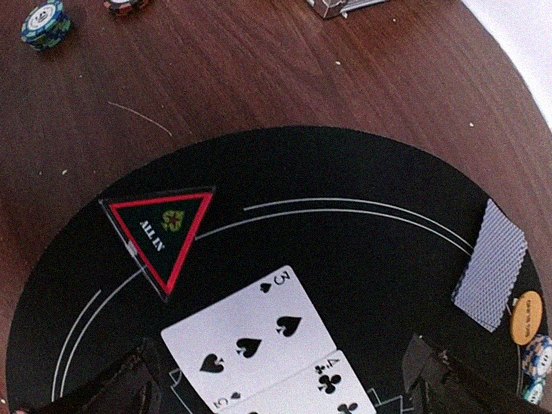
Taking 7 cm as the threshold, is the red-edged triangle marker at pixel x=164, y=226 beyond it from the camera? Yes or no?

yes

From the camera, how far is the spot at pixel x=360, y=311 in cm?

16.4

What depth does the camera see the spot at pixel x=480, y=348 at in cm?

17.2

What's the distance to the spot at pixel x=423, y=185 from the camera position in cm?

18.3

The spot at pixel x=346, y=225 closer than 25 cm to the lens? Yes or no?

yes

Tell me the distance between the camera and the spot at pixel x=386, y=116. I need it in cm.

18.8

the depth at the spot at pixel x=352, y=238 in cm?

17.0

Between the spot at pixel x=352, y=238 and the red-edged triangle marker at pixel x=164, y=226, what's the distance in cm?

10.8

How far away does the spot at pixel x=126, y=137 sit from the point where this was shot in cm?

16.2

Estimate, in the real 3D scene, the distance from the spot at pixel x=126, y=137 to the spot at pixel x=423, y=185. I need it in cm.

19.6

